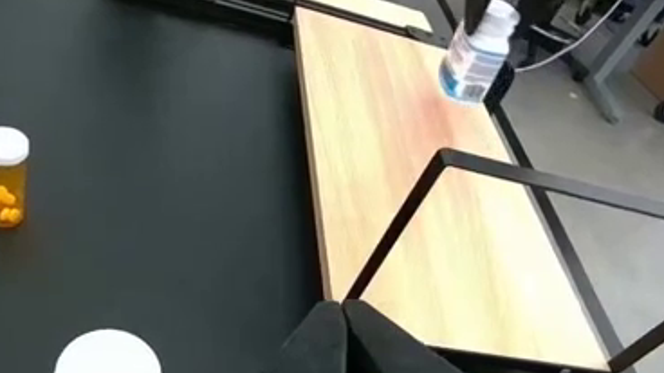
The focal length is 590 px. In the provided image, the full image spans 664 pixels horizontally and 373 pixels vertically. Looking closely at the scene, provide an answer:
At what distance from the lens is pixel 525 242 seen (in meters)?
0.461

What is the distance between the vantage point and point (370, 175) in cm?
45.3

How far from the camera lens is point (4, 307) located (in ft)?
1.018

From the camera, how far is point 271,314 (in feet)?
1.244

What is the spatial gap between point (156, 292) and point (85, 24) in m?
0.304

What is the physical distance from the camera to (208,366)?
334 millimetres

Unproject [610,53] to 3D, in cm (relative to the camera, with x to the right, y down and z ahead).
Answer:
(145.0, -69.4, 322.7)

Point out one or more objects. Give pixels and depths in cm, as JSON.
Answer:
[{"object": "shelf board", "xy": [397, 112], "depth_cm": 53.4}]

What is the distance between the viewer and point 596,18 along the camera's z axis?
355.5 centimetres

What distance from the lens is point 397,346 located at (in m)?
0.083

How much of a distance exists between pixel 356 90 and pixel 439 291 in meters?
0.217

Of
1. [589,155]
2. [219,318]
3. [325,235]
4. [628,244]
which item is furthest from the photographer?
[589,155]

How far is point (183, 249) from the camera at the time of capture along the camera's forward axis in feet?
1.275

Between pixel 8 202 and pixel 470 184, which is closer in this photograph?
pixel 8 202

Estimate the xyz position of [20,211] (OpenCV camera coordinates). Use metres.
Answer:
(-0.195, 0.016, 0.348)

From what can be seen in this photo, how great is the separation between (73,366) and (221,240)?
17.7 cm

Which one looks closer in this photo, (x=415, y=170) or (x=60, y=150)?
(x=60, y=150)

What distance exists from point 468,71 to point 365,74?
0.095 meters
